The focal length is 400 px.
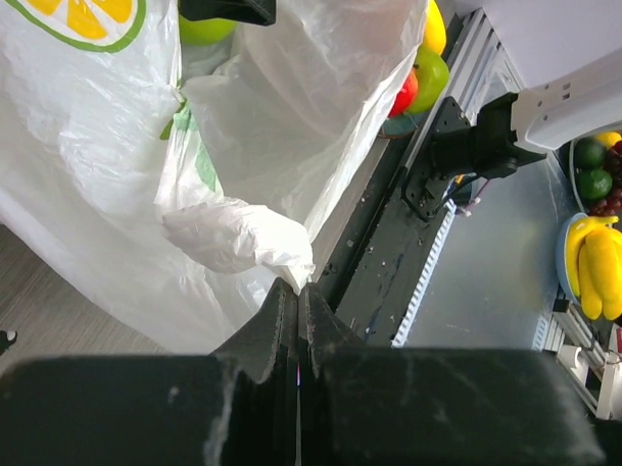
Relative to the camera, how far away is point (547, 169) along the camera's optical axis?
82.4 cm

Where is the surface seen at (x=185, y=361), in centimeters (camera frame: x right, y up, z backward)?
(-1.1, -1.1, -3.4)

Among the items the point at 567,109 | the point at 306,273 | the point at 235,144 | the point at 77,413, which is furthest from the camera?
the point at 567,109

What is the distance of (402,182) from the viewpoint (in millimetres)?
540

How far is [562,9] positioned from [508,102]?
1.085 ft

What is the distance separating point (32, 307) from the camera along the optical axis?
11.19 inches

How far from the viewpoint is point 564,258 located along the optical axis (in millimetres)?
783

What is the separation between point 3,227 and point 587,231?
36.22 inches

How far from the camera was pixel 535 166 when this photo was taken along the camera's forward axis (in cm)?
79.0

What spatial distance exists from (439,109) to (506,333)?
399 millimetres

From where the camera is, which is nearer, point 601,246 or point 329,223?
point 329,223

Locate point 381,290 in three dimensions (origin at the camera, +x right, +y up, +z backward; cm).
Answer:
(8.9, -7.2, -50.8)

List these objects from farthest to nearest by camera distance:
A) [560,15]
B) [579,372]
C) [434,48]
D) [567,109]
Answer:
[579,372], [560,15], [434,48], [567,109]

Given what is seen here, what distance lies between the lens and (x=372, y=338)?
1.614 ft

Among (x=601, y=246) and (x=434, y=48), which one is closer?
(x=434, y=48)

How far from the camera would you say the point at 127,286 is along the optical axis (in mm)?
201

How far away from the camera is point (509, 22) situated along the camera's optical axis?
0.70 metres

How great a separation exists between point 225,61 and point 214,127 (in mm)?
64

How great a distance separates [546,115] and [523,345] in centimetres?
47.8

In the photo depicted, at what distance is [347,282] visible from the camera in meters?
0.48

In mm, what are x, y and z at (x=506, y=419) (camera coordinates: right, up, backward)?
(15, -15, -31)

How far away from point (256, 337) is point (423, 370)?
0.06m
